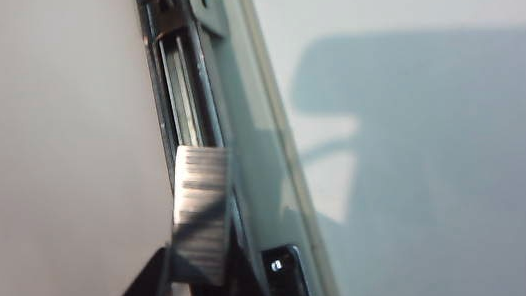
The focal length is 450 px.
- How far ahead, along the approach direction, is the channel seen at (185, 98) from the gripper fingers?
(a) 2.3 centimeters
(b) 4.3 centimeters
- (b)
